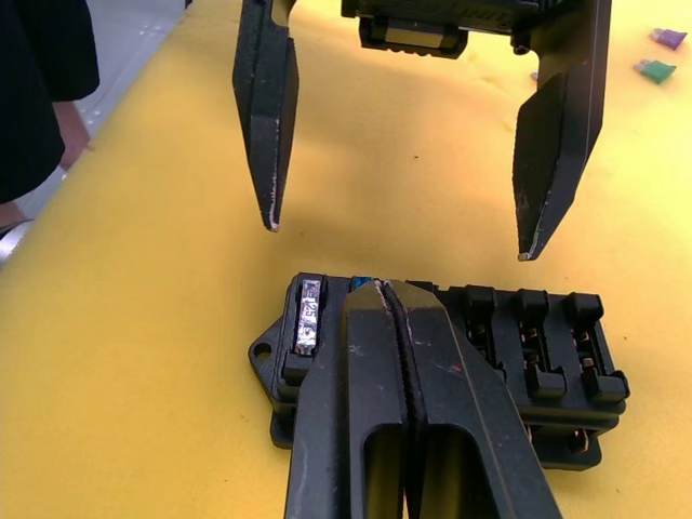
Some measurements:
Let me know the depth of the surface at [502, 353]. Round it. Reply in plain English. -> 0.11 m or so.
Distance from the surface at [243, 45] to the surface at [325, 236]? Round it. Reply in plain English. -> It comes to 0.06 m.
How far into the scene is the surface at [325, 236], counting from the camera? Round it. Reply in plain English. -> Maybe 0.15 m.
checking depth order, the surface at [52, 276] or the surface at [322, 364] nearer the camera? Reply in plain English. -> The surface at [322, 364], by the look of it.
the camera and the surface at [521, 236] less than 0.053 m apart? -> no
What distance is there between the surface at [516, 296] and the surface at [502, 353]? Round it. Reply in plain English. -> roughly 0.02 m
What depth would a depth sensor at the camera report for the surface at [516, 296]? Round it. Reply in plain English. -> About 0.12 m from the camera.
